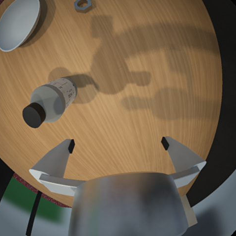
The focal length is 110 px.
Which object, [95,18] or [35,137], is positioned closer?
[95,18]

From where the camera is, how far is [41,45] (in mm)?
144

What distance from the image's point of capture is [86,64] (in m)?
0.184

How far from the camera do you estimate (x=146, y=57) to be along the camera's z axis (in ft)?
0.615

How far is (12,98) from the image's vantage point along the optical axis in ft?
0.610

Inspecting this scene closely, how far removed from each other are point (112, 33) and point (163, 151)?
36.6 cm

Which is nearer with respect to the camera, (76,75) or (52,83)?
(52,83)

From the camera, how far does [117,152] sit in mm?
307

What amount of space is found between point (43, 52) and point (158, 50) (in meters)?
0.242

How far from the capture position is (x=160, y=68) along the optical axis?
0.657ft

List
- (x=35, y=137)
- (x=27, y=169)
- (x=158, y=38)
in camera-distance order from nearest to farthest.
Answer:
1. (x=158, y=38)
2. (x=35, y=137)
3. (x=27, y=169)

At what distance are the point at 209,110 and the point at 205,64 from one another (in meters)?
0.154

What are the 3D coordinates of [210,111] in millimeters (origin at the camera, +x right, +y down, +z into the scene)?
(328, -23, 274)

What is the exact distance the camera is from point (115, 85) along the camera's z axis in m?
0.211

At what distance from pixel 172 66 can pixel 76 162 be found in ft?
1.307

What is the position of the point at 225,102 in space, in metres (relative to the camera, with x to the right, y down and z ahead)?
(0.390, -0.053, 0.243)

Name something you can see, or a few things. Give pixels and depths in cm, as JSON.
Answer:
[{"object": "bottle", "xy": [49, 102], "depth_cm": 11.4}, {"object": "nut", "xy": [83, 8], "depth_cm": 11.2}]

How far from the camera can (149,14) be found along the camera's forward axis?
0.138 m
